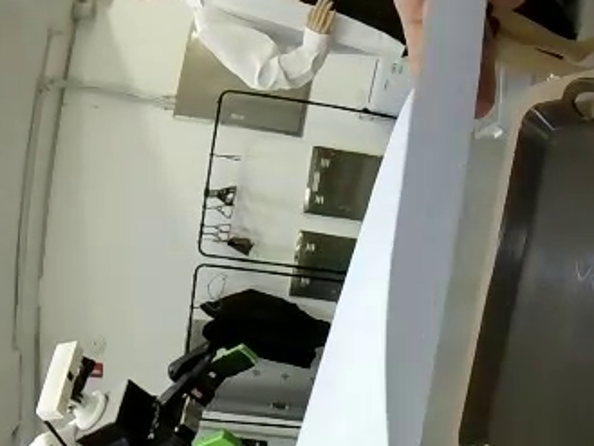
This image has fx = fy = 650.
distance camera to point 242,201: 428 centimetres.
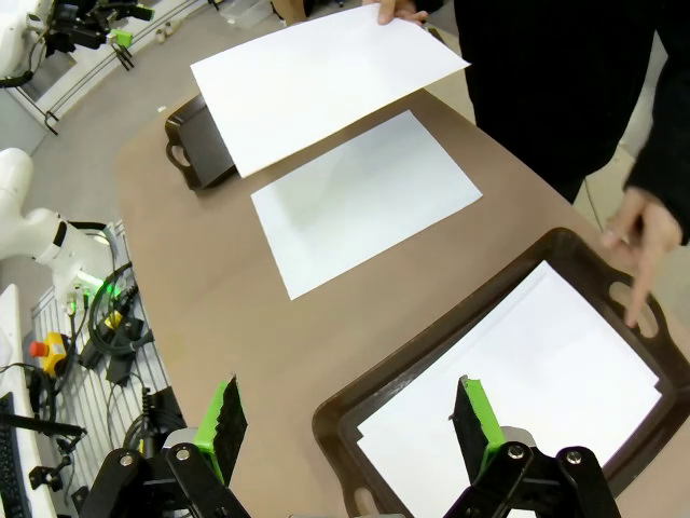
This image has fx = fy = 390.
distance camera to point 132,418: 66 centimetres.
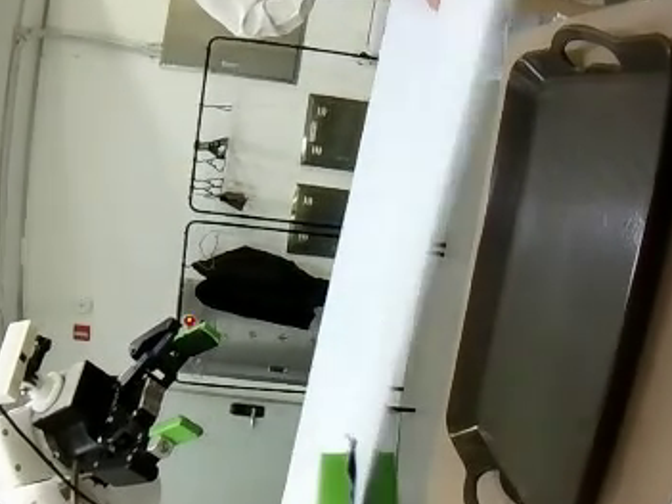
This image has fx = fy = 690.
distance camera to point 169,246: 430 centimetres.
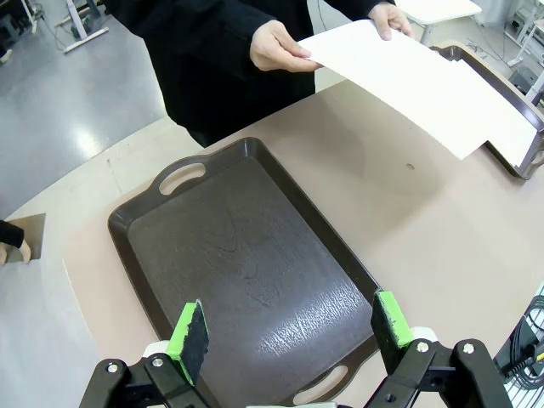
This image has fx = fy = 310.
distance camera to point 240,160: 52 centimetres.
